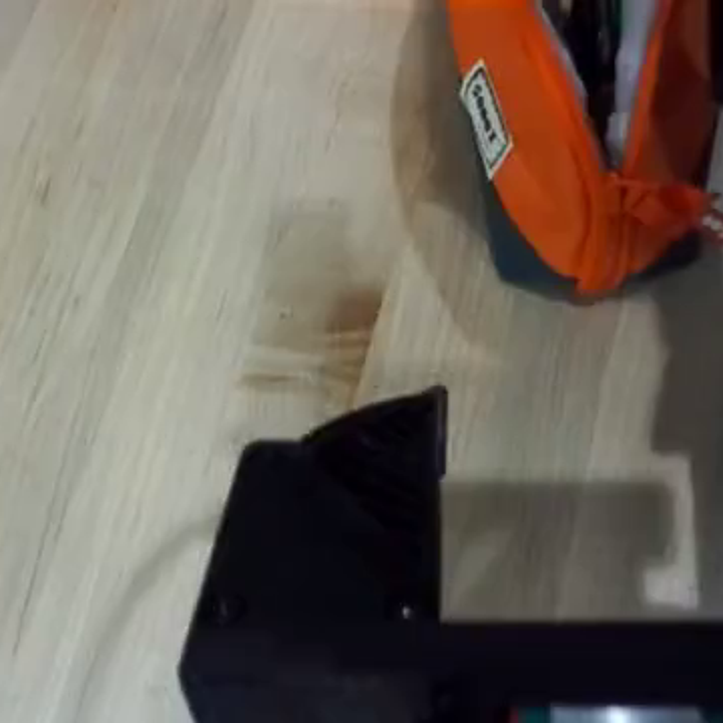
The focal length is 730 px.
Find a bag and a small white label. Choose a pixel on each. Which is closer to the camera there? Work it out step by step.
Bag: pixel (611, 123), depth ≈ 22.4 cm
Small white label: pixel (478, 89), depth ≈ 25.9 cm
Compare the depths: 22.4 < 25.9
Answer: bag
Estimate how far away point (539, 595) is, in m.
0.264
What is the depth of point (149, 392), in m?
0.282
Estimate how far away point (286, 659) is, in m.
0.106
